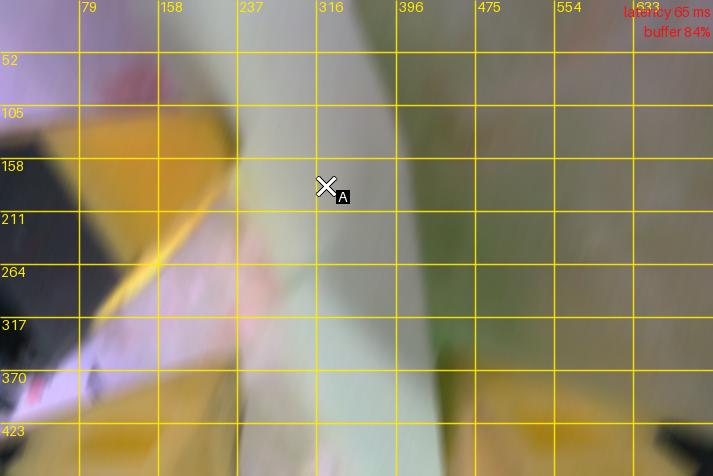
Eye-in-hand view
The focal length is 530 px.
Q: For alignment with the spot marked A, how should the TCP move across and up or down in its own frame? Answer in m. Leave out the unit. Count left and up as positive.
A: [0.003, 0.018]
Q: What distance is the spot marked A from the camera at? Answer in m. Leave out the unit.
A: 0.122
